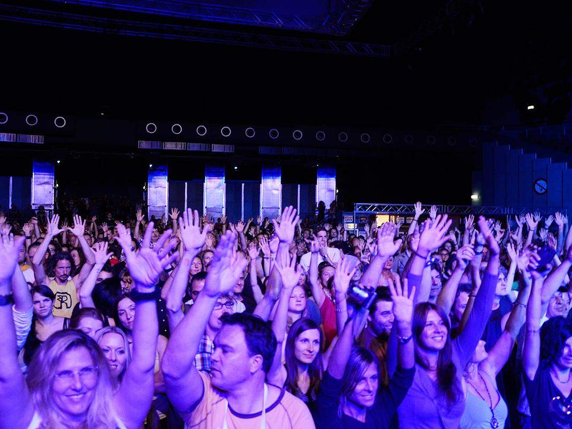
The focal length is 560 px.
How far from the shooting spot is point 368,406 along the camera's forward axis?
2.25 metres

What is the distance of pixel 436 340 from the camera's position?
2.45 metres

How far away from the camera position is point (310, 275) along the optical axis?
3838mm

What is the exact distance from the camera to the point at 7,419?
156 cm

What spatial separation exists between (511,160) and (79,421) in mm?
17866

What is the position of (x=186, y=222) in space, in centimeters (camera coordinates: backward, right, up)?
(-244, -44, -4)

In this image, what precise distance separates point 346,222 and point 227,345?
38.0ft

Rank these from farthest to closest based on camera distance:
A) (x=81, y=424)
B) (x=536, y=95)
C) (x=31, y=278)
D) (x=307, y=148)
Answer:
(x=307, y=148) > (x=536, y=95) > (x=31, y=278) > (x=81, y=424)

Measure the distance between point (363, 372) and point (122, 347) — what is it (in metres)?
1.05

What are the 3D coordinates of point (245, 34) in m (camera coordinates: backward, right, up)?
(-13.37, -0.98, 4.34)

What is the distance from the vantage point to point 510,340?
114 inches

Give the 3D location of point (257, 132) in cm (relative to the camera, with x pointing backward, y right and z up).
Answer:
(-1630, -85, 242)

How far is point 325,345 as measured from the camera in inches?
131

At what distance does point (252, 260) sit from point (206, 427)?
2.85 meters

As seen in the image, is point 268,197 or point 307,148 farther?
point 268,197

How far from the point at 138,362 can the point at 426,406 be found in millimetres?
1296

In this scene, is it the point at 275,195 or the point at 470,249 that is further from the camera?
the point at 275,195

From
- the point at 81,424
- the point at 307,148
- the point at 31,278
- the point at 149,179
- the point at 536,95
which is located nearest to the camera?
the point at 81,424

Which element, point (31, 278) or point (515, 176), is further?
point (515, 176)

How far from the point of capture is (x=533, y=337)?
8.70 feet

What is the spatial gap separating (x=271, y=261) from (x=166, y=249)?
107 inches

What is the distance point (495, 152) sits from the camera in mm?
18053

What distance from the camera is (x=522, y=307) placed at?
295 centimetres
